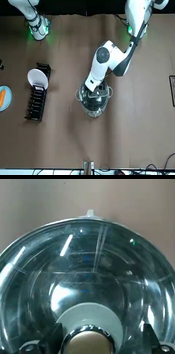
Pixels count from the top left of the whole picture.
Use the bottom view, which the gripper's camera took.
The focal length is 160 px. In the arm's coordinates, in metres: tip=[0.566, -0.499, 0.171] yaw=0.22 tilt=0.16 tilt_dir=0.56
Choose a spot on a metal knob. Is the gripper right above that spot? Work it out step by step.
Metal knob: at (88, 349)
Going straight down, the gripper lands at: (103, 328)
Error right in the picture: about -0.014 m
Error up in the picture: about -0.007 m
Picture right, in the arm's axes = (cos(yaw), sin(yaw)) = (cos(0.22), sin(0.22)) = (0.976, 0.218)
Picture up, in the arm's axes = (-sin(yaw), cos(yaw)) = (-0.218, 0.976)
Move = error right * picture right + error up * picture up = -0.014 * (0.976, 0.218) + (-0.007) * (-0.218, 0.976) = (-0.012, -0.010) m
Goal = tip + move = (0.566, -0.499) + (-0.012, -0.010) = (0.554, -0.509) m
Length of the move = sqrt((-0.012)^2 + (-0.010)^2) = 0.016 m
Lined up (within 0.02 m)? 0.016 < 0.02, so yes
